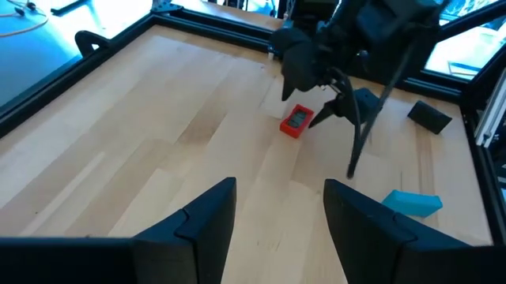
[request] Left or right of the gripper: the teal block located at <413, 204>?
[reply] Right
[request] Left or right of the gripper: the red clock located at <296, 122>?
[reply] Right
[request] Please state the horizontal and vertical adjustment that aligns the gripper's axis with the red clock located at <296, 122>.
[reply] 5.8 cm to the right; 5.8 cm down
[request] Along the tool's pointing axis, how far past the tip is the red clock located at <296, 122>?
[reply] ~32.7 cm
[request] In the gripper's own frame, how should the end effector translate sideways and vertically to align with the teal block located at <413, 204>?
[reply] 19.9 cm to the right; 13.4 cm down
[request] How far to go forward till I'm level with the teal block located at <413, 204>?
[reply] ~19.3 cm
